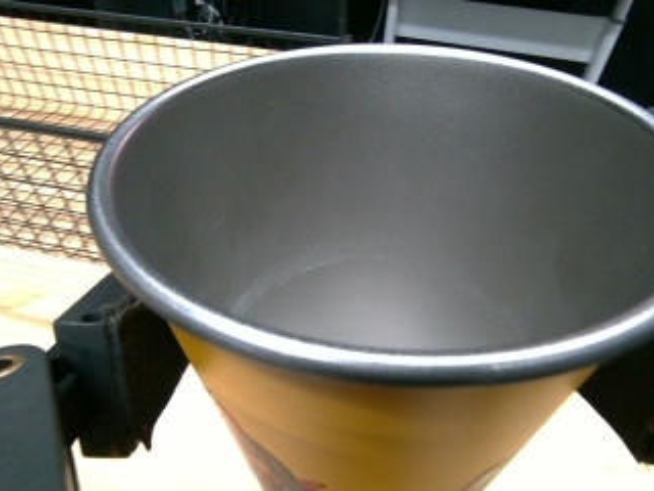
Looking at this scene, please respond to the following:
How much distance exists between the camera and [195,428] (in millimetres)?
165

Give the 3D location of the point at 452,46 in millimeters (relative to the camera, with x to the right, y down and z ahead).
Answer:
(482, -764, 1692)

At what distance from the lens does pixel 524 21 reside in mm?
1561

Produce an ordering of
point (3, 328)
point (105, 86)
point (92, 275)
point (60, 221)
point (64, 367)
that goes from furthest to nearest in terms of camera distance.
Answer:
point (105, 86) → point (60, 221) → point (92, 275) → point (3, 328) → point (64, 367)

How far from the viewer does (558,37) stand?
1.558 m

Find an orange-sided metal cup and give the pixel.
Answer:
[405,254]

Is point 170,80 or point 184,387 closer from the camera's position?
point 184,387

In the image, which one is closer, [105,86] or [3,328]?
[3,328]

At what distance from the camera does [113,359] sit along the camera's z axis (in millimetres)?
65

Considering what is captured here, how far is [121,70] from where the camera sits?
1.283ft

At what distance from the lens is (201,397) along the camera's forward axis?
0.174m

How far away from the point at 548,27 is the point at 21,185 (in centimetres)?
176.6

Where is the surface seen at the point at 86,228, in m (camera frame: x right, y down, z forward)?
(-0.130, -0.009, 0.241)

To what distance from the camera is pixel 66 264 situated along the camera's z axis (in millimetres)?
222

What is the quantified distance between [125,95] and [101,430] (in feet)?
1.129

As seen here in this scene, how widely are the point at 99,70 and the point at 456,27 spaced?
1563mm

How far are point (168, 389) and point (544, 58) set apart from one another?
201.1cm

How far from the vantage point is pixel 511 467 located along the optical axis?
157 mm
